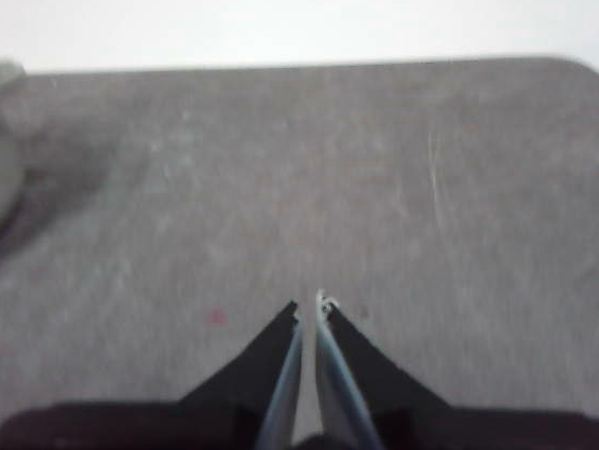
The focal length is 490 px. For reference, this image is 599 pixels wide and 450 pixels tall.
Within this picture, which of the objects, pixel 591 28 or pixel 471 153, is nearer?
pixel 471 153

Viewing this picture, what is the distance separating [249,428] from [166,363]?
0.222 m

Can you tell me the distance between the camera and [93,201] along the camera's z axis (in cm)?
41.2

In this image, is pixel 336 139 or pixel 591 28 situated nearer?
pixel 336 139

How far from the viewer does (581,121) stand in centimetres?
51.3

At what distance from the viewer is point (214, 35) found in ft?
2.278

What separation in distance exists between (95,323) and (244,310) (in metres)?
0.088

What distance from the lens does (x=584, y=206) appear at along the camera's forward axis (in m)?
0.379

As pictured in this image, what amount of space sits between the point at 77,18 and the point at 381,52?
1.408ft

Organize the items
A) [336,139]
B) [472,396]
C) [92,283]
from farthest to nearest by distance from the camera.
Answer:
[336,139], [92,283], [472,396]

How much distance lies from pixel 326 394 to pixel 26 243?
330 mm

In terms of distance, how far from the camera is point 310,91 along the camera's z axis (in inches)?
24.60

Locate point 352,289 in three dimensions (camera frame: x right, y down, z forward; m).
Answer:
(0.034, 0.042, 0.312)

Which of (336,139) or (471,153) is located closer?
(471,153)

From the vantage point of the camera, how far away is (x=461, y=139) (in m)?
0.485

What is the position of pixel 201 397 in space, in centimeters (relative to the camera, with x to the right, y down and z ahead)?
(-1.6, 2.9, 8.2)

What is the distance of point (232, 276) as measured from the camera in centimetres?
32.7

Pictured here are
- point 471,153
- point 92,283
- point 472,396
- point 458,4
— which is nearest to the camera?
point 472,396

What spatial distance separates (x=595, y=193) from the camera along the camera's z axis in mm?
393

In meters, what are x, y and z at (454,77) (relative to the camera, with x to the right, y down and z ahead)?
(0.211, -0.201, 0.653)

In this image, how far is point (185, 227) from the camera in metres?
0.377

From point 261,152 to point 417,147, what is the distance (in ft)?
0.503

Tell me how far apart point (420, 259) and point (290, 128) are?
0.248 m
